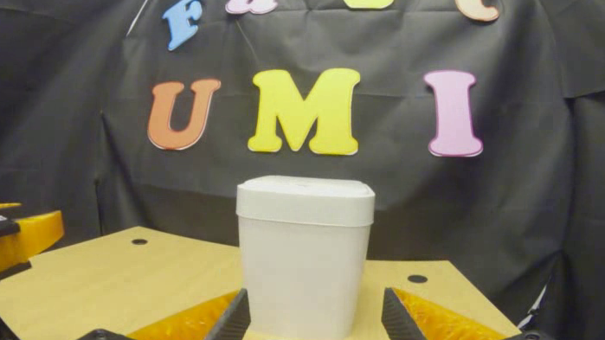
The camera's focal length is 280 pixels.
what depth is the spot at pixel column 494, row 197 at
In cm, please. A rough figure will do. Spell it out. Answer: sixty-seven centimetres
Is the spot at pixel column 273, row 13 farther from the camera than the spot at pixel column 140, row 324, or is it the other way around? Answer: the spot at pixel column 273, row 13
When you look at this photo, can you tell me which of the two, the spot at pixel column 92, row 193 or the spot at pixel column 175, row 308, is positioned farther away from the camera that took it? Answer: the spot at pixel column 92, row 193
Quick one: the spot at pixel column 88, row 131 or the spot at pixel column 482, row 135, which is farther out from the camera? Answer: the spot at pixel column 88, row 131
